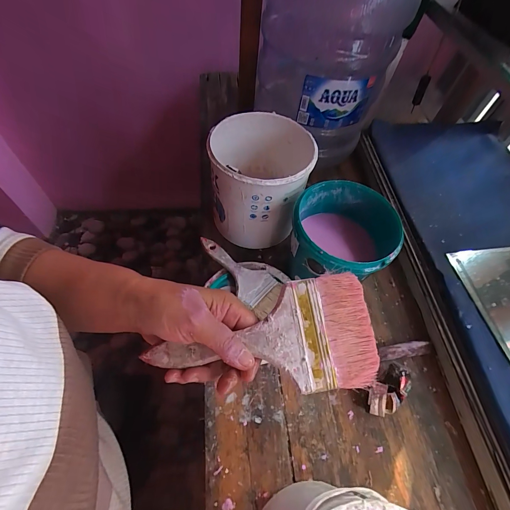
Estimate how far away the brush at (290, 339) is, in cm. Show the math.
Edges: (142, 360), (369, 314)
True size across the view ≈ 20.8 cm
Size in pixels = √((369 − 142)² + (360 − 314)²) = 232 px
Focal length ≈ 290 px
Depth = focal length × true size ÷ size in pixels = 290 × 20.8 ÷ 232 = 26.0 cm
